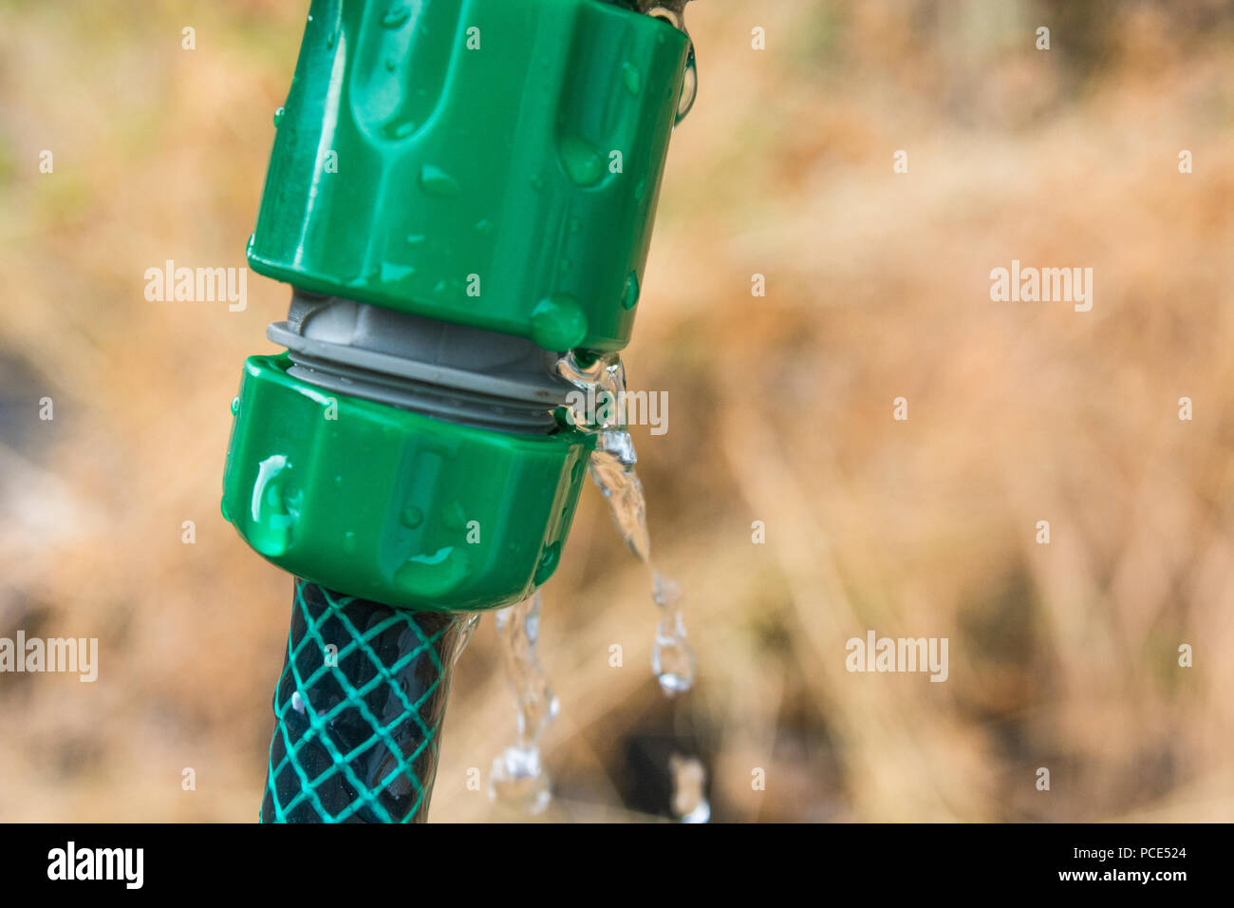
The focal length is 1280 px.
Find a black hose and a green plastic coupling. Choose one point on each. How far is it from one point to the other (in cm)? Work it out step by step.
Black hose: at (358, 710), depth ≈ 13.2 cm
Green plastic coupling: at (396, 497), depth ≈ 12.4 cm
Difference in the image plane ≈ 2.3 cm
Depth difference = 13.2 − 12.4 = 0.8 cm
Total distance = √(difference in the image plane² + depth difference²) = √(2.3² + 0.8²) = 2.4 cm
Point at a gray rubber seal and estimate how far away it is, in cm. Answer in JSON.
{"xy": [420, 364], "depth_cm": 12.3}
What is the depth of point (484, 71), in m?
0.12
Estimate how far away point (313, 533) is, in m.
0.12
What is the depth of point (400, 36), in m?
0.12
